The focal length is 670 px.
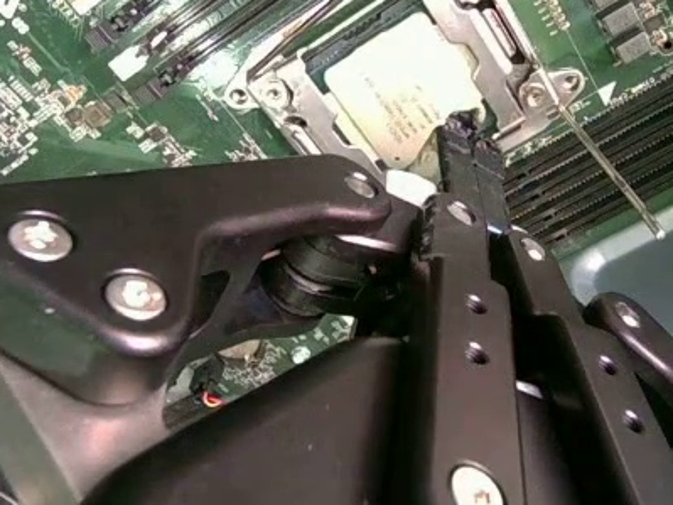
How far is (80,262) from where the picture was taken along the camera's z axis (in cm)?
7.4

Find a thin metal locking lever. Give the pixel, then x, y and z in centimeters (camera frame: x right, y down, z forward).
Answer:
[604,168], at (9.2, -2.9, 22.0)

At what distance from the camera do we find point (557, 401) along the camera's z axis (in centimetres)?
9.1

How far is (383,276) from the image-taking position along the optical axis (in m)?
0.116

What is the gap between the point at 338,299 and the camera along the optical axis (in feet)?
0.370

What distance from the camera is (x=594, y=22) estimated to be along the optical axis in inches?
7.78

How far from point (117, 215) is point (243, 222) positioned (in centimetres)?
1.7

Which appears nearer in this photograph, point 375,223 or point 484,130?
point 375,223

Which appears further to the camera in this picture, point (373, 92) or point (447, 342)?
point (373, 92)

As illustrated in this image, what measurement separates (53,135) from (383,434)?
19.9 centimetres

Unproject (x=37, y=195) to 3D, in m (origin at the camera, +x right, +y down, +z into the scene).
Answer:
(-0.034, -0.007, 0.079)

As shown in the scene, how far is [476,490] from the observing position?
0.211 feet

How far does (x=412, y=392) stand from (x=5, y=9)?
197 mm

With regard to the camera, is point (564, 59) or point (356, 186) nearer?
point (356, 186)

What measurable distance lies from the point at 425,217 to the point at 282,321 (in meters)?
0.032

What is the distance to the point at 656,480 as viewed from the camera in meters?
0.074

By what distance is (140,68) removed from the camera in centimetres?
20.4

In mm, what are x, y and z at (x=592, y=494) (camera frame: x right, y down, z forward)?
(30, 28, 76)
